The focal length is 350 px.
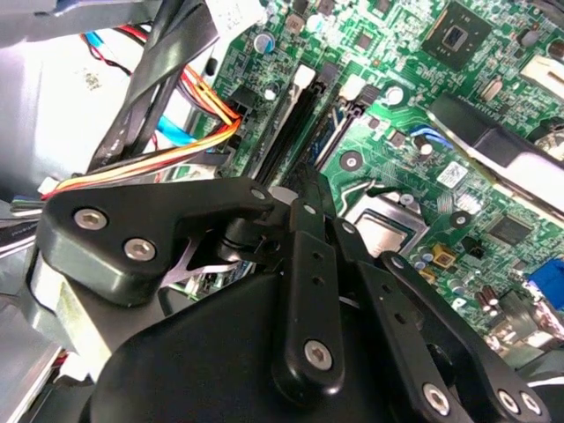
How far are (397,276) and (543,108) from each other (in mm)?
121

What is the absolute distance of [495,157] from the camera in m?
0.107

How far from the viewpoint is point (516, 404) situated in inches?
3.21

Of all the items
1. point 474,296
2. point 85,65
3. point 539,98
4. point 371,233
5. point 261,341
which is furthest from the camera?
point 474,296

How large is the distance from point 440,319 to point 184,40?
0.108 m

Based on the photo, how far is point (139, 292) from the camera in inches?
2.84

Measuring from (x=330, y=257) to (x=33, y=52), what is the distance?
191 mm

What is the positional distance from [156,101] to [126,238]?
0.229 ft

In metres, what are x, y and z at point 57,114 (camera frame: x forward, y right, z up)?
(0.198, -0.128, 0.054)

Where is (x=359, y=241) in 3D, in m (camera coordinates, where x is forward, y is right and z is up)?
(0.130, 0.029, -0.012)

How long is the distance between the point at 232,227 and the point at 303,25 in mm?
97

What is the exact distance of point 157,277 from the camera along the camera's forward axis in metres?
0.072

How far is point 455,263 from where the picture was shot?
0.715ft

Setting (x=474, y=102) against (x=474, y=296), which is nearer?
(x=474, y=102)

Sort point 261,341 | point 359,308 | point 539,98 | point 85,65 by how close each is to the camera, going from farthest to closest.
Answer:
1. point 539,98
2. point 85,65
3. point 359,308
4. point 261,341

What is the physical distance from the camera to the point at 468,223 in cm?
20.1

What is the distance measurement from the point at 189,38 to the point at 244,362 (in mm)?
83

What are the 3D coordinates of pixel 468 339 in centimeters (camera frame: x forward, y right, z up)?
(9.8, 5.3, -3.7)

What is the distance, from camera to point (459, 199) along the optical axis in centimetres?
19.4

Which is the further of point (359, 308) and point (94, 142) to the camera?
point (94, 142)

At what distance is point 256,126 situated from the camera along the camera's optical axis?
0.176 m

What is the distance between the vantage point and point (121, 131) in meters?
0.123

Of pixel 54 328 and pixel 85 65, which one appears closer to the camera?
pixel 54 328
